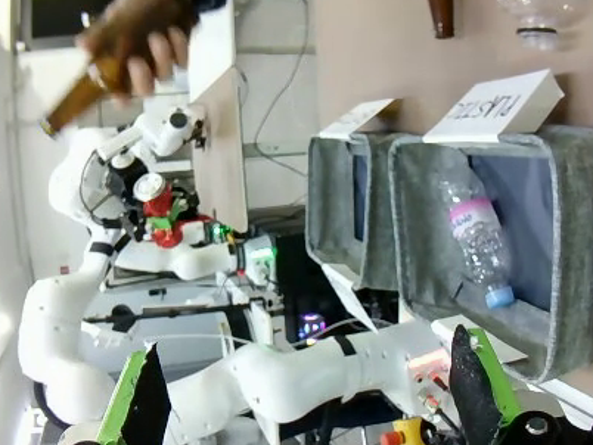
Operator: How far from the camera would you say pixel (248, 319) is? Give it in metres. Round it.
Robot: Depth: 2.29 metres.
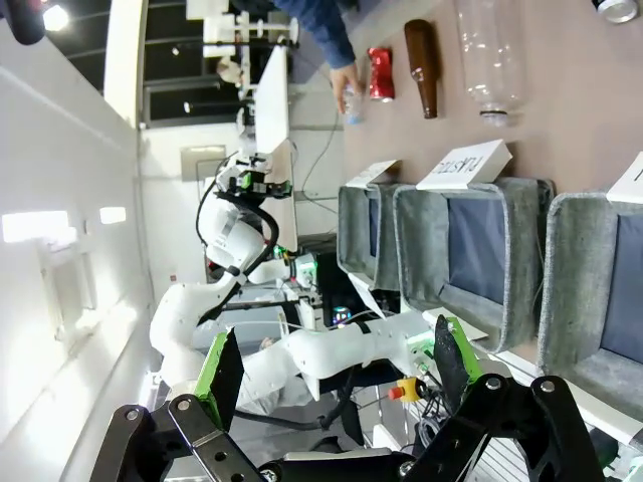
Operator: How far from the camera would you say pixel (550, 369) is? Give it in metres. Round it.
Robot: Depth: 0.35 metres.
